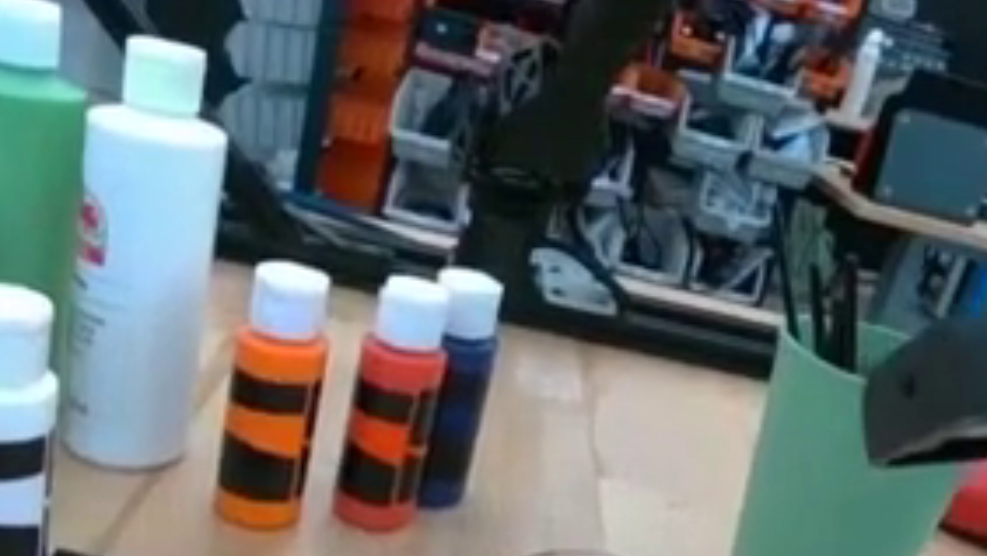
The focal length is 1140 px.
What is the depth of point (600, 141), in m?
0.676
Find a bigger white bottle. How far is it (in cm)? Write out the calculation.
Pixel: (155, 152)
Endpoints: (125, 465), (167, 40)
Apparent span = sqrt((167 - 125)**2 + (465 - 40)**2) = 427 px
Real span ~ 16.1 cm
Distance = focal length * real span / apparent span = 1140 * 16.1 / 427 = 43.0 cm
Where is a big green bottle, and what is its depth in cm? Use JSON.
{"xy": [15, 110], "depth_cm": 40.7}
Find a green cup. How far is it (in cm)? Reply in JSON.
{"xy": [841, 515], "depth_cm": 41.4}
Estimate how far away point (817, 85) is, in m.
2.185
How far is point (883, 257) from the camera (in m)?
2.440
